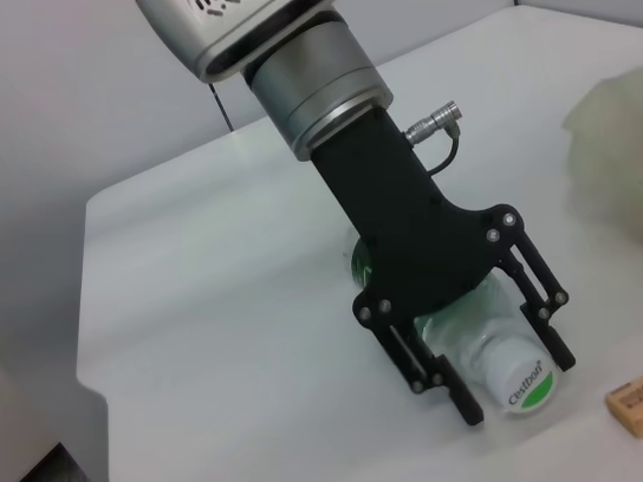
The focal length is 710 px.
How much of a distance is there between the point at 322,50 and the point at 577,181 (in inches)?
11.28

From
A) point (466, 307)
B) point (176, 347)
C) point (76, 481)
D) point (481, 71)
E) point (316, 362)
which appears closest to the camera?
point (466, 307)

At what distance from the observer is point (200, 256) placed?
2.066ft

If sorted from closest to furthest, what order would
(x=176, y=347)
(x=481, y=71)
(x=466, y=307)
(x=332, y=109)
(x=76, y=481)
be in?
(x=332, y=109) → (x=466, y=307) → (x=176, y=347) → (x=481, y=71) → (x=76, y=481)

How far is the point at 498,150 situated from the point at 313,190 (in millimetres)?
172

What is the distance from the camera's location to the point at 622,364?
0.36 meters

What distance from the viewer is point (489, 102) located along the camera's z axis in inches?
27.35

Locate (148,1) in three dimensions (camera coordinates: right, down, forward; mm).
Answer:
(-65, -91, 274)

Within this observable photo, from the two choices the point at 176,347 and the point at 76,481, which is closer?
the point at 176,347

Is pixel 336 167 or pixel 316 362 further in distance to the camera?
pixel 316 362

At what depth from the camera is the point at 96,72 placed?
83.0 cm

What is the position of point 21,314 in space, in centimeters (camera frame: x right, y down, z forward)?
(-37.4, 9.2, 91.5)

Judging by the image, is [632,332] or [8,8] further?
[8,8]

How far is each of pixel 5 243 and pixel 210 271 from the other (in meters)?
0.39

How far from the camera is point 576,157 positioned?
0.44 metres

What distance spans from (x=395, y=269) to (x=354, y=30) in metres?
0.65

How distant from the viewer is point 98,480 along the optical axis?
3.439 feet

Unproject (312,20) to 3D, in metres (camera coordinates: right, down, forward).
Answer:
(-0.004, -0.090, 0.293)

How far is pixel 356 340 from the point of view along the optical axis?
1.471ft

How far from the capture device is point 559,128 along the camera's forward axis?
23.38 inches

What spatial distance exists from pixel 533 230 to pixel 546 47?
0.36m

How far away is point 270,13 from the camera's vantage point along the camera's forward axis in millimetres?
272

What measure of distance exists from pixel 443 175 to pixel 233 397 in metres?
0.27
